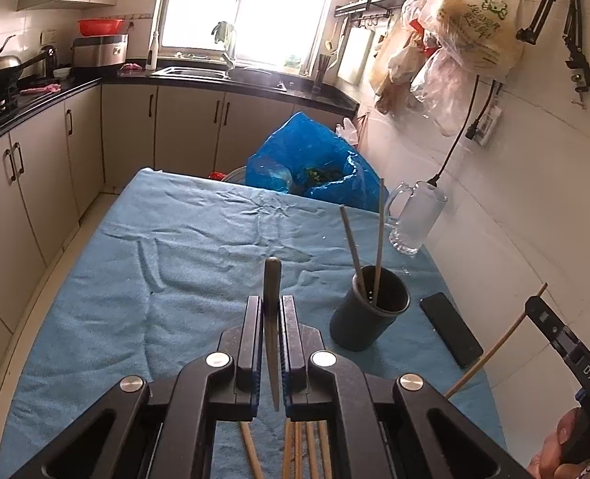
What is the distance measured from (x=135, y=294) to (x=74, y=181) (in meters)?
1.236

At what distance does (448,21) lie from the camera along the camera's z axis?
42.4 cm

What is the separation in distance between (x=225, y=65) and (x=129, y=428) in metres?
1.998

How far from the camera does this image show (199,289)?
0.379m

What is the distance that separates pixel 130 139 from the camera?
133.7 centimetres

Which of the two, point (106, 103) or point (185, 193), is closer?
point (185, 193)

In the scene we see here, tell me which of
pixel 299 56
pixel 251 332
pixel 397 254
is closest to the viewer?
pixel 251 332

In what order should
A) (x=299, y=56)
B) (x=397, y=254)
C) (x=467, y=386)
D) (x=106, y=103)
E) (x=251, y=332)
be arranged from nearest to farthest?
(x=251, y=332) → (x=467, y=386) → (x=397, y=254) → (x=106, y=103) → (x=299, y=56)

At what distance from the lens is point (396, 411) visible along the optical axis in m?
0.065

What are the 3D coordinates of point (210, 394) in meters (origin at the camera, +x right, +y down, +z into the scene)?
(-0.023, 0.044, 0.069)

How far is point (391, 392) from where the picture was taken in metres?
0.071

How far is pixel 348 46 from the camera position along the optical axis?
142.1cm

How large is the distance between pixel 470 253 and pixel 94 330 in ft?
2.582

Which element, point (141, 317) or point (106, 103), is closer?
point (141, 317)

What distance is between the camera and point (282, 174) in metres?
0.846

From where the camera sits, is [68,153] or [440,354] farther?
[68,153]

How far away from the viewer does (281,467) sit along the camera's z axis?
0.226 m

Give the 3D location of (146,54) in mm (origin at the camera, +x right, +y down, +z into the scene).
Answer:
(-999, -1283, 1417)

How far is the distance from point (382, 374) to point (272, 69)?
1.970 m

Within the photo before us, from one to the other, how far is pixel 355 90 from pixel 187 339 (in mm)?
1567

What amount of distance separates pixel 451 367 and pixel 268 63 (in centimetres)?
202.8

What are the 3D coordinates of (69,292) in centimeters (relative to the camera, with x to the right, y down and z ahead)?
(-30.7, 7.7, 28.9)

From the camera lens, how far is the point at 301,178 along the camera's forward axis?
90.8 centimetres
